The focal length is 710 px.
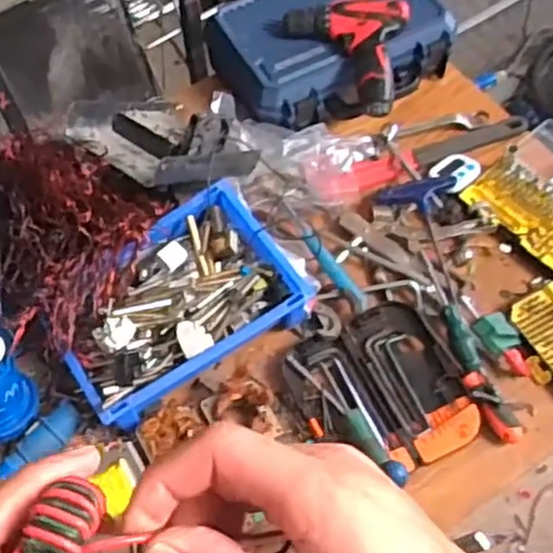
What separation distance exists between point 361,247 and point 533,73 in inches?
59.44

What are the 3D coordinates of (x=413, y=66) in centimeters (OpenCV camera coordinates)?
(22.0, -33.8, 117.2)

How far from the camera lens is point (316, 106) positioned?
1112 millimetres

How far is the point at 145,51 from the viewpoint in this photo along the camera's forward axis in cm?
160.0

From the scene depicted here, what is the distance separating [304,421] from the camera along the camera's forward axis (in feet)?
3.017

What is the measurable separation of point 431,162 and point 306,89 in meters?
0.228

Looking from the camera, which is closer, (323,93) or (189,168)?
(189,168)

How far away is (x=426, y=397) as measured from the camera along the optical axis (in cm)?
92.8

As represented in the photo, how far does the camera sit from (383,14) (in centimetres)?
109.4

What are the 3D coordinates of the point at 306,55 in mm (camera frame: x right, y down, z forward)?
(46, -336, 1103)

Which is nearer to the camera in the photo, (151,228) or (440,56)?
(151,228)

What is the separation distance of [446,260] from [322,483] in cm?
87.3

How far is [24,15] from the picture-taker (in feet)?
4.327

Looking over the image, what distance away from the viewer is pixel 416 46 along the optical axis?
1.159 meters

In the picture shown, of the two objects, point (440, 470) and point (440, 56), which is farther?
point (440, 56)

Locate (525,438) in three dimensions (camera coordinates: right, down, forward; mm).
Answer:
(323, 211, 923)

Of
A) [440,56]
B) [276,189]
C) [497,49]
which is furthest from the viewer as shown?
[497,49]

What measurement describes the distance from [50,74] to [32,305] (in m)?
0.753

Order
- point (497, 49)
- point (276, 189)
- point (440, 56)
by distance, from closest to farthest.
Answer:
point (276, 189), point (440, 56), point (497, 49)

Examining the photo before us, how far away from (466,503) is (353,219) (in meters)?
0.429

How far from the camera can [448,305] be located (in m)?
0.981

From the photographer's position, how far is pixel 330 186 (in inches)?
42.71

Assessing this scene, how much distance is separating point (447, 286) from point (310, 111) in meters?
0.344
